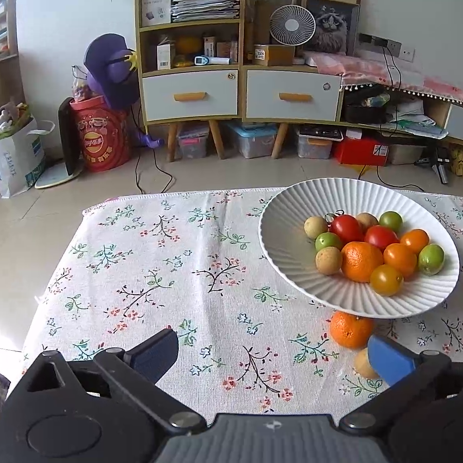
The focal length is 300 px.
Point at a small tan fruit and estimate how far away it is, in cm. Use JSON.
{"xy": [329, 257], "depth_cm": 26.3}
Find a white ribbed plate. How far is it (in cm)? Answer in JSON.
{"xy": [287, 248], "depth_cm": 28.3}
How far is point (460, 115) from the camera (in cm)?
104.0
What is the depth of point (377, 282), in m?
0.245
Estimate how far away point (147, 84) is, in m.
0.874
